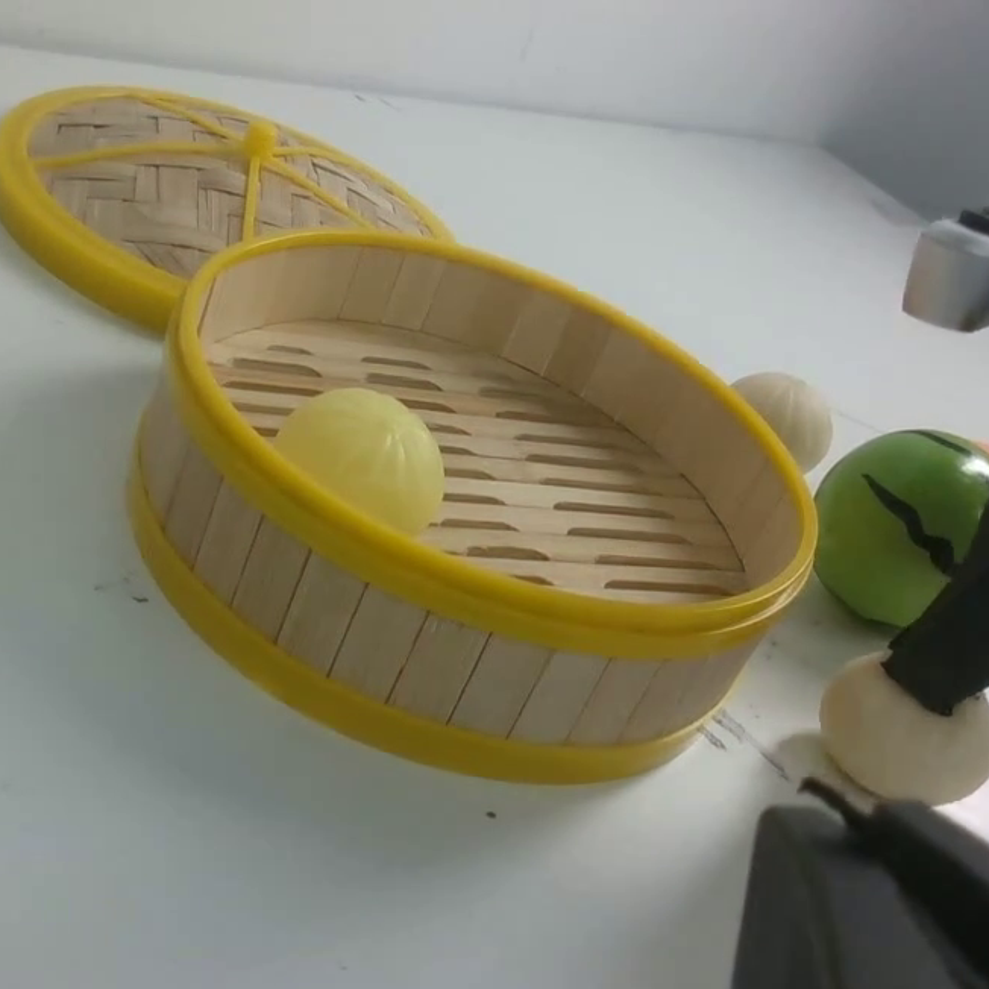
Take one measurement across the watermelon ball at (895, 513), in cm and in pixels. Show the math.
True size ≈ 7.2 cm
Opposite edges: (850, 609), (935, 431)
Size in pixels = √((935 - 850)² + (609 - 431)²) = 197 px
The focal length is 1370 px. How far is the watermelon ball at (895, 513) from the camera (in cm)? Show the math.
Distance from the camera = focal length × true size / size in pixels = 1370 × 7.2 / 197 = 50.1 cm
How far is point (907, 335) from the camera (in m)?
0.838
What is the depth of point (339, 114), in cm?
82.4
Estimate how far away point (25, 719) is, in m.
0.359
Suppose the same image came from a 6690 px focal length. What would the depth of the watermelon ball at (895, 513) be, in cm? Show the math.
Distance from the camera = focal length × true size / size in pixels = 6690 × 7.2 / 197 = 244.5 cm
